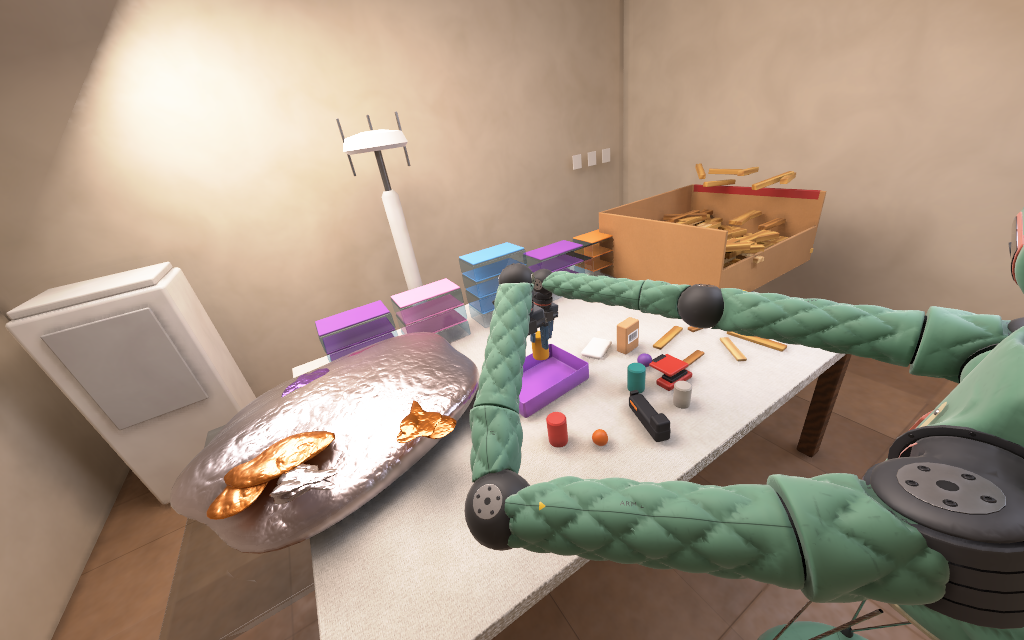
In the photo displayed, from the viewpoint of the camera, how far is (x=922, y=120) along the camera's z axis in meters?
1.976

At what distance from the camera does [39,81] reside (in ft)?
5.720

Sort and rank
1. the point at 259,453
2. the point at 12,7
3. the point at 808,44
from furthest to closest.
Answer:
the point at 808,44 > the point at 12,7 > the point at 259,453

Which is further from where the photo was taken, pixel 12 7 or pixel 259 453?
pixel 12 7

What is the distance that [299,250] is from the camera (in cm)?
252.9

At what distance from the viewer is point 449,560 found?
2.902 feet

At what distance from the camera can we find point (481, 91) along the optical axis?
9.184ft

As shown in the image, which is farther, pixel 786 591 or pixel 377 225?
pixel 377 225

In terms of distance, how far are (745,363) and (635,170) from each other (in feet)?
9.309

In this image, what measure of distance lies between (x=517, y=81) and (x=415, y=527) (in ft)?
10.277

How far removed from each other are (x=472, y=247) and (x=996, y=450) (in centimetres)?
302.1

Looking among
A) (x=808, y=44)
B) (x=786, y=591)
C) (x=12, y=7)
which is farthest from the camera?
(x=808, y=44)

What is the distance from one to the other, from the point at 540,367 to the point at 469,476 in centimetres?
56.4

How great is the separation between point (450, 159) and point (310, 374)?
82.94 inches

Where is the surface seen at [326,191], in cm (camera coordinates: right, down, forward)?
(-125.8, -87.2, 249.5)

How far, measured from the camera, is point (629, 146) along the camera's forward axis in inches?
142.44

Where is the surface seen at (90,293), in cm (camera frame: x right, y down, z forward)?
(-189.3, -11.9, 165.2)

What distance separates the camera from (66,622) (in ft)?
5.208

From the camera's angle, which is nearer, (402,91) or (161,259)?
(161,259)

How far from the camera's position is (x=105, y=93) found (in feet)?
6.098

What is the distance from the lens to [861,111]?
7.091 feet

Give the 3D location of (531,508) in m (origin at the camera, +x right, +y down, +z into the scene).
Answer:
(0.029, 0.276, 0.538)

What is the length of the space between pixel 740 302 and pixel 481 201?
2552 mm
